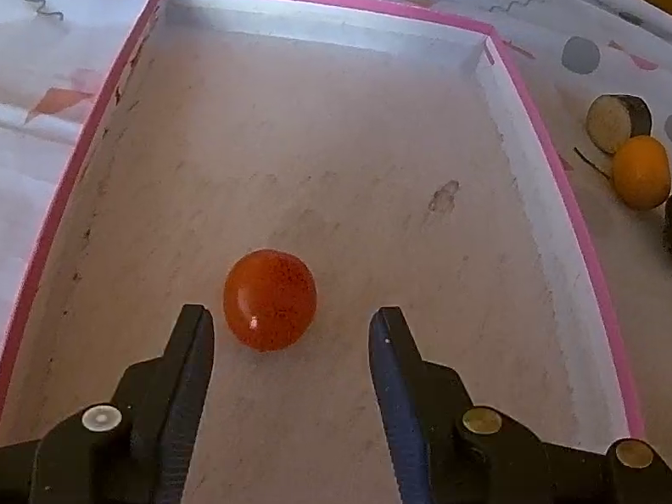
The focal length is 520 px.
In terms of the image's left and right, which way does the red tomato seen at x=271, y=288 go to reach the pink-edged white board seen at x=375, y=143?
right
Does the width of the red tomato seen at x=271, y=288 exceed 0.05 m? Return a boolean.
false
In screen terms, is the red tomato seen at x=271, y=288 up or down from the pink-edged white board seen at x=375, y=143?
down
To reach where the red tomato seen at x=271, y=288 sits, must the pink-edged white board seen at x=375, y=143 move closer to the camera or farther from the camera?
closer
